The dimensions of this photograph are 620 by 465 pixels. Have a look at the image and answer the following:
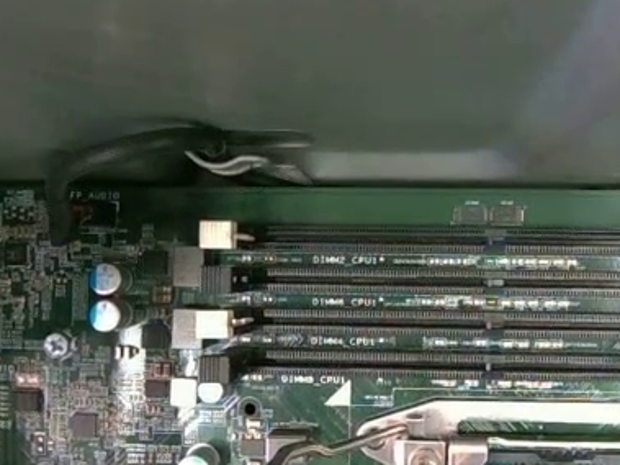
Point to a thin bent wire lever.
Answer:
[324,451]

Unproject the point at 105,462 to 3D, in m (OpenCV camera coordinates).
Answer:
(-0.052, 0.059, 0.169)

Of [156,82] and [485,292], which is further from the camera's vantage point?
[485,292]

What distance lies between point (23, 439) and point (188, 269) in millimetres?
64

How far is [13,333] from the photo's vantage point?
0.175 metres

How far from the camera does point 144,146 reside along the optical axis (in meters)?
0.128

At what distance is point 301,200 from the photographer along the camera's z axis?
0.540 feet

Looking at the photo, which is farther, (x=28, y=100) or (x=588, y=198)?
(x=588, y=198)

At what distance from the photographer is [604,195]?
0.503 feet

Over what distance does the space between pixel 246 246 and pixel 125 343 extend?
0.137ft

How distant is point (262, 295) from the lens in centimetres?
16.2

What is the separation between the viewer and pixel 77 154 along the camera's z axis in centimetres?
13.0

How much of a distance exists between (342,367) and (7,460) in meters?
0.091

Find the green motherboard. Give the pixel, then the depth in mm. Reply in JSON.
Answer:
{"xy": [105, 460], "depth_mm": 169}

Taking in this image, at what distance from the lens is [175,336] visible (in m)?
0.162

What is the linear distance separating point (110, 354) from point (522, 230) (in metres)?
0.109

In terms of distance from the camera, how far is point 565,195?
0.155 metres

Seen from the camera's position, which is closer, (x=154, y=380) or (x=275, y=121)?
(x=275, y=121)

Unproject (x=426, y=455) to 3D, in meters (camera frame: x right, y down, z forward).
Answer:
(0.028, 0.054, 0.151)
